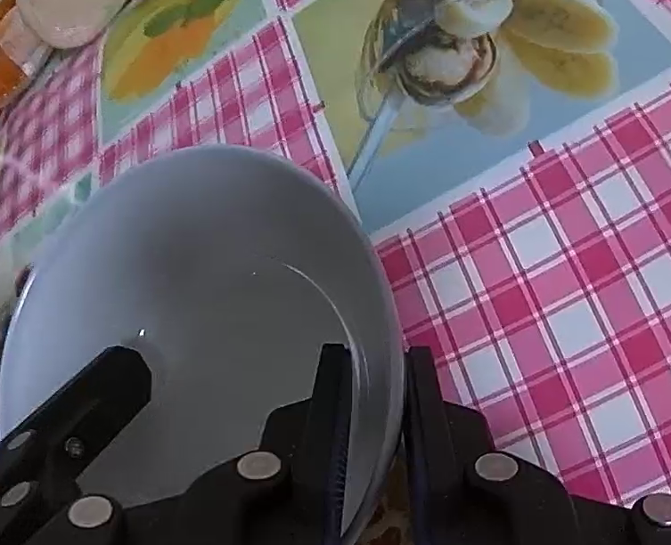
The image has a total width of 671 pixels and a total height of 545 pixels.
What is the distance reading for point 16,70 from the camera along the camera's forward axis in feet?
1.11

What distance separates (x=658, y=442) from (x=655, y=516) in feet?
0.18

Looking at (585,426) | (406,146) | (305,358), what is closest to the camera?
(585,426)

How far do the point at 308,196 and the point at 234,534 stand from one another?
0.261 feet

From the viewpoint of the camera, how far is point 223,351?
15.3cm

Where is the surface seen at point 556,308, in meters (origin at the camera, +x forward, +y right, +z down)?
(0.133, 0.056, 0.010)

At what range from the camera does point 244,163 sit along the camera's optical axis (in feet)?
0.43

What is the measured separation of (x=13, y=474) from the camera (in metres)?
0.10

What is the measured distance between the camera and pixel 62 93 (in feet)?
1.02

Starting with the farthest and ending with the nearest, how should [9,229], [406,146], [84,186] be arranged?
[9,229] → [84,186] → [406,146]

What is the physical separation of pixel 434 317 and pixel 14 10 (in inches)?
16.22

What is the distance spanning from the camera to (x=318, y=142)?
190 millimetres

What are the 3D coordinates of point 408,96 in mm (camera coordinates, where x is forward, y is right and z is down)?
(176, 24, -59)

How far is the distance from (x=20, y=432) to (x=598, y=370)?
13.8 cm

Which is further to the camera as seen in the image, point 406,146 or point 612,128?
point 406,146

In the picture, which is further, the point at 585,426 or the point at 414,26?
the point at 414,26

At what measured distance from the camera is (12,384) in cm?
13.6

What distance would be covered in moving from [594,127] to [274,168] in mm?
90

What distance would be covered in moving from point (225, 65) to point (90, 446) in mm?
175

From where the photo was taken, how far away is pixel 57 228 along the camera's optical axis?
10.58 inches

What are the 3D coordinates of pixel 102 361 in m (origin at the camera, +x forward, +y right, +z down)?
(0.136, -0.062, 0.025)

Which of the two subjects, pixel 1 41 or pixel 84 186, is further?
pixel 1 41

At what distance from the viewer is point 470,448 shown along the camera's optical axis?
0.287ft
